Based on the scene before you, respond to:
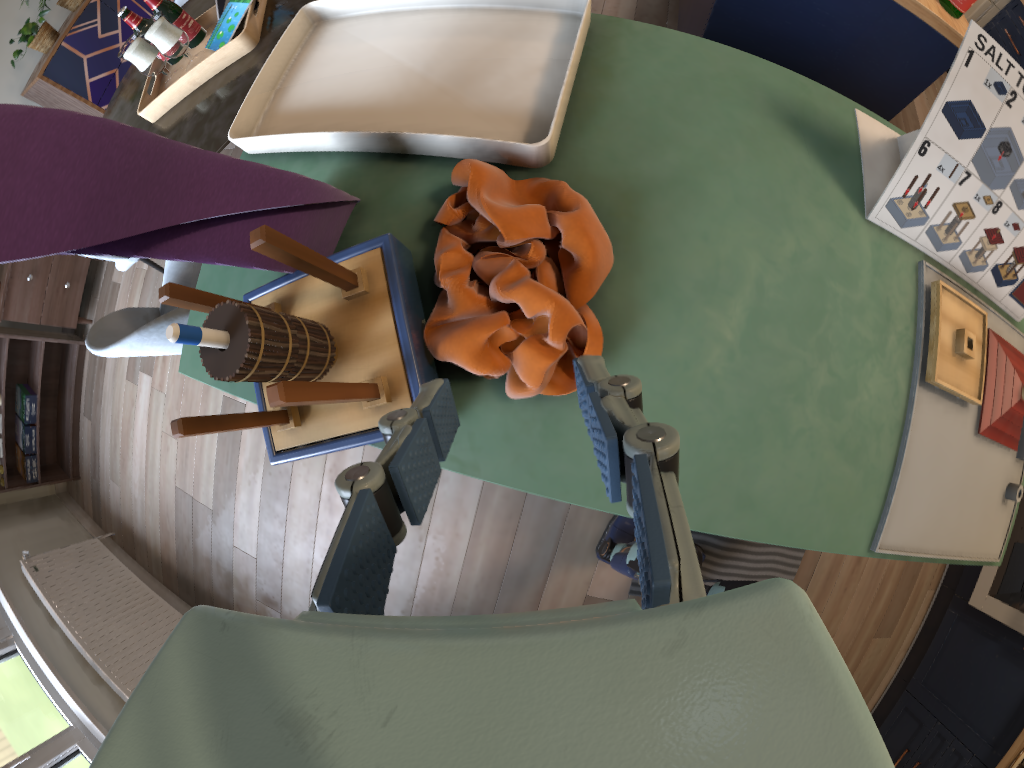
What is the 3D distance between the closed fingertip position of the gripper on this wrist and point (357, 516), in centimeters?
8.5

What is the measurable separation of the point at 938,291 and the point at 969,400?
156mm

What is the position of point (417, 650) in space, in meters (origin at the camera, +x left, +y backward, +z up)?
(0.011, -0.041, -0.031)

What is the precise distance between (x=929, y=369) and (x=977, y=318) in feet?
0.496

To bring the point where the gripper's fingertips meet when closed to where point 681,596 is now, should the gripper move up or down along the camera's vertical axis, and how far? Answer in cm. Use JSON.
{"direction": "down", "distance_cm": 2.8}

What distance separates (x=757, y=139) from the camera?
37.5 cm

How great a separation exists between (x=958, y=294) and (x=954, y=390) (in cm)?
12.8

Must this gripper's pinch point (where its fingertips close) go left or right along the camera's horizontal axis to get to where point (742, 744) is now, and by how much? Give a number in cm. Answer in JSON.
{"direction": "right", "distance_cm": 2.0}

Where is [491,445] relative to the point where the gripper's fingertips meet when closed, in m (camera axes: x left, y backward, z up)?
(0.021, -0.239, -0.049)

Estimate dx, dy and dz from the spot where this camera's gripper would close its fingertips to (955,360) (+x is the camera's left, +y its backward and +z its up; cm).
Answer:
(-56.9, -14.3, 4.2)

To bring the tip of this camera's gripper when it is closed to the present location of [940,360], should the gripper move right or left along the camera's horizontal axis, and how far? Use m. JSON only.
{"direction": "right", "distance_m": 0.531}

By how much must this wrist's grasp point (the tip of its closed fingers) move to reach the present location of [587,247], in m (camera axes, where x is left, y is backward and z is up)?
(-0.067, -0.181, 0.133)

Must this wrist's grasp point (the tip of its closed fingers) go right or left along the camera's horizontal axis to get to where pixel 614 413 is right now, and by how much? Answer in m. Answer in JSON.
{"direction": "right", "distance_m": 0.031}

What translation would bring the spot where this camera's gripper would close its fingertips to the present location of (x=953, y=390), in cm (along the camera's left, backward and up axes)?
(-55.3, -13.8, 0.3)

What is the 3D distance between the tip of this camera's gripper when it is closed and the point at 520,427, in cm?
23.8

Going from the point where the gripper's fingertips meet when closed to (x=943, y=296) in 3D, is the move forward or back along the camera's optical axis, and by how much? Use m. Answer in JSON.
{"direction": "forward", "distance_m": 0.146}

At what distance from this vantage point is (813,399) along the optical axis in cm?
36.9

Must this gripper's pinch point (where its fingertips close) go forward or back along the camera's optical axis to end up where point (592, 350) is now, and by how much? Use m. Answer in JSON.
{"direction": "forward", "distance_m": 0.195}

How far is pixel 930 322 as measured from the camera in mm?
329

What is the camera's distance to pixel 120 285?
153.4 centimetres
